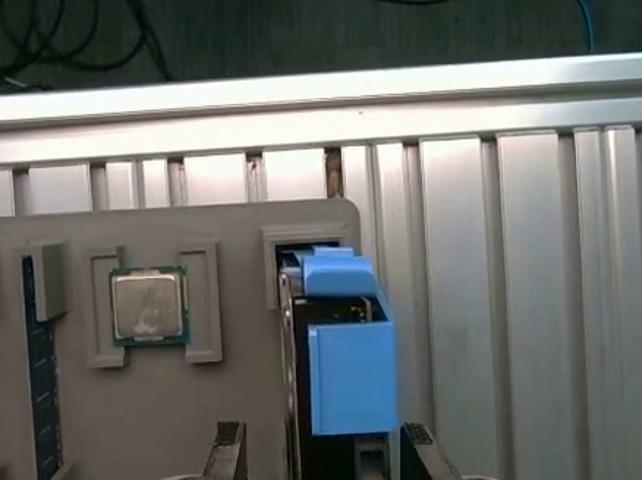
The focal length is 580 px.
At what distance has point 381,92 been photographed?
293mm

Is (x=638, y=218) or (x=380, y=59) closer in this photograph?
(x=638, y=218)

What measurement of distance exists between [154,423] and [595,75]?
0.28 metres

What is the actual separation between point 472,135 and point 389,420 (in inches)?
7.77

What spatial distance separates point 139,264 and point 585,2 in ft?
3.74

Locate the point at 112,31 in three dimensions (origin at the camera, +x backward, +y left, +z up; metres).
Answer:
(-1.084, 0.403, 0.403)

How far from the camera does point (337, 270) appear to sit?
0.433ft

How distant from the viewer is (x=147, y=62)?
108.7 cm

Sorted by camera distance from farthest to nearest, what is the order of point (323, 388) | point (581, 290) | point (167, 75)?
point (167, 75) > point (581, 290) > point (323, 388)

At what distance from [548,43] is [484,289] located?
3.219 ft

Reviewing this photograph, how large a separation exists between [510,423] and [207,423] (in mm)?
156

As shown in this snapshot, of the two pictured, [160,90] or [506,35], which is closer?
[160,90]

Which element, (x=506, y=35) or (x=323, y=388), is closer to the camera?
(x=323, y=388)

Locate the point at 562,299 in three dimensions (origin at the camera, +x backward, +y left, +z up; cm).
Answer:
(-30.5, -12.4, -3.0)

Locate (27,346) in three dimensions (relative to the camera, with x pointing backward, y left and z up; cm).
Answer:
(-25.5, 13.3, -4.8)

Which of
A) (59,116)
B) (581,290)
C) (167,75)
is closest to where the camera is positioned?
(59,116)

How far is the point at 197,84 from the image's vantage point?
0.29m

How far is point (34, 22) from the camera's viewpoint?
108.0 centimetres

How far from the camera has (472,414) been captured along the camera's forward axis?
0.30 m

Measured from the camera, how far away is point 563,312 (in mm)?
306

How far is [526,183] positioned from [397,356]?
4.35 inches

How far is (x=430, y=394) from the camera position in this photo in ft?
0.99

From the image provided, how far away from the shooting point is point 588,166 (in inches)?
11.91
